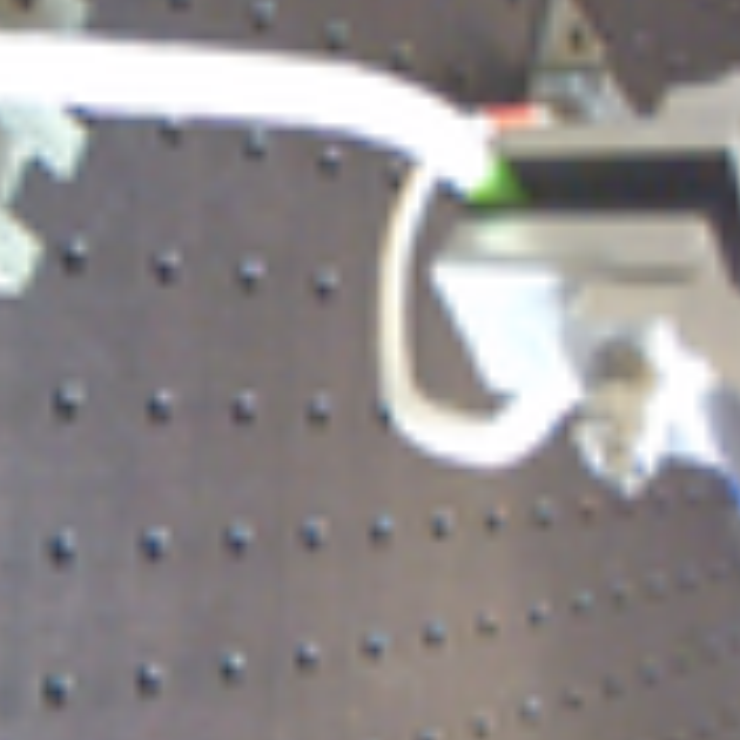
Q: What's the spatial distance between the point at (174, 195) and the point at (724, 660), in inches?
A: 11.9
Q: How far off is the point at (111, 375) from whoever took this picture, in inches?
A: 9.6
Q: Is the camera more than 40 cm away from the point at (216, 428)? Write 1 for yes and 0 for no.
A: 0
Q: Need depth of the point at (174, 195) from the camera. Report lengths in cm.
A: 25.5
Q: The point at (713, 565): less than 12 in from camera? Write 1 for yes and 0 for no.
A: 0
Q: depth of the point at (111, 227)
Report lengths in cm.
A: 24.3
